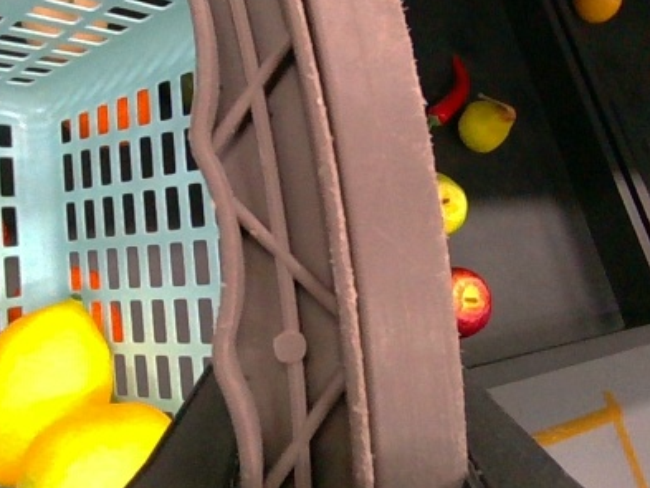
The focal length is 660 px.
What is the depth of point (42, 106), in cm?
35.2
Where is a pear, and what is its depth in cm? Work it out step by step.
Pixel: (485, 124)
Edges: (473, 149), (496, 101)
Span in the image = sqrt((496 - 473)^2 + (149 - 101)^2) = 53 px
Actual span ≈ 7.4 cm
Distance = focal length * actual span / span in the image = 660 * 7.4 / 53 = 92.2 cm
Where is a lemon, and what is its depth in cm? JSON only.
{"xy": [43, 368], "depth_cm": 29.6}
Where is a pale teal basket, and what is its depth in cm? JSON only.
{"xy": [14, 45], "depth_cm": 29.0}
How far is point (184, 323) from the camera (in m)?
0.326
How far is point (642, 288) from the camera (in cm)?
93.2
